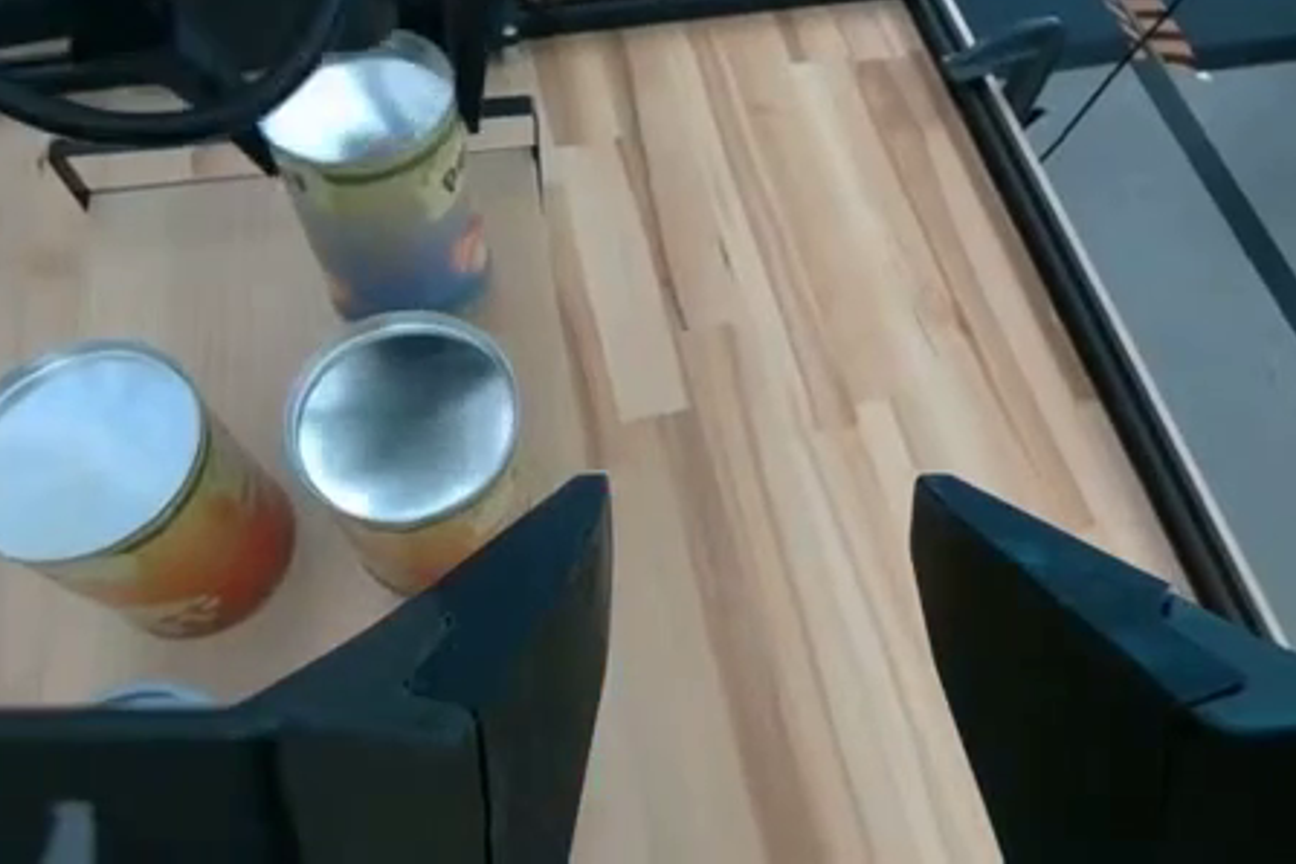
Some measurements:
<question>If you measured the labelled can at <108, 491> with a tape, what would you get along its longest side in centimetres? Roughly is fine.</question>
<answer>11 cm.</answer>
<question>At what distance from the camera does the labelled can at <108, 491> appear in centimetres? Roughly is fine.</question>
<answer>26 cm.</answer>
